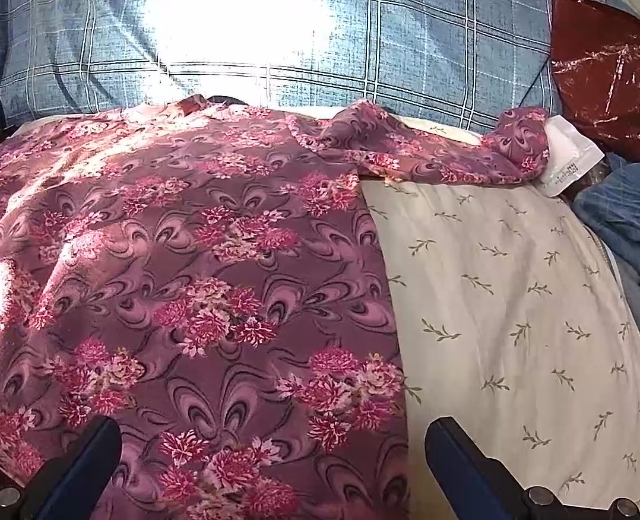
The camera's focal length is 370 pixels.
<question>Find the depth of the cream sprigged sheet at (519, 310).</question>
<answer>Roughly 24.1 cm.</answer>
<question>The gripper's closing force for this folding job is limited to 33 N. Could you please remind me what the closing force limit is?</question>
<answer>33 N</answer>
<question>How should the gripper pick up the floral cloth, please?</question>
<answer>Pinch an edge gently and lift slowly.</answer>
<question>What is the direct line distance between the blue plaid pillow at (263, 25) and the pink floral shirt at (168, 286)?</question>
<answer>I'd say 40.2 cm.</answer>
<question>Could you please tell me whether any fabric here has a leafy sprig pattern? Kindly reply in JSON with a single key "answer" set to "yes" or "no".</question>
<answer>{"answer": "yes"}</answer>
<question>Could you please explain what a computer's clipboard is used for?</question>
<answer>It temporarily holds copied or cut data so that it can be pasted elsewhere.</answer>
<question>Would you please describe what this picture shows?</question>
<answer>A purple garment or cloth with pink flowers lies spread over a cream fabric, with blue plaid fabric behind it, a shiny reddish-brown item in the top right corner and two dark gripper fingers at the bottom.</answer>
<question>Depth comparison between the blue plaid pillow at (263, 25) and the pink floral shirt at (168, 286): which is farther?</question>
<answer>The blue plaid pillow, I'd say.</answer>
